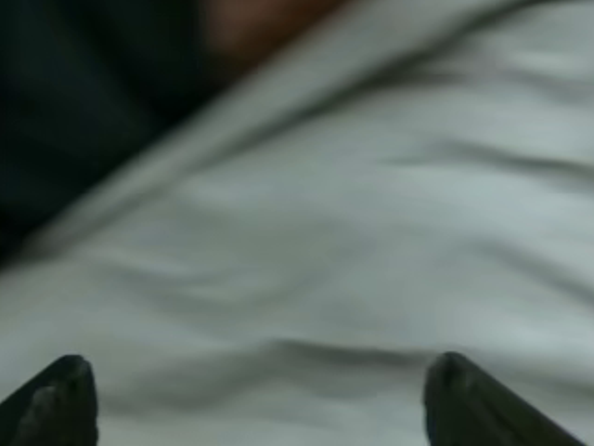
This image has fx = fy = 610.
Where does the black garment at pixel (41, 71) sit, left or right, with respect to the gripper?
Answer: Left
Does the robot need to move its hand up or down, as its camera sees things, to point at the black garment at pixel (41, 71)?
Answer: Up
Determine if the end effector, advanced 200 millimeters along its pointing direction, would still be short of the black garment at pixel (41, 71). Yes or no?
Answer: No
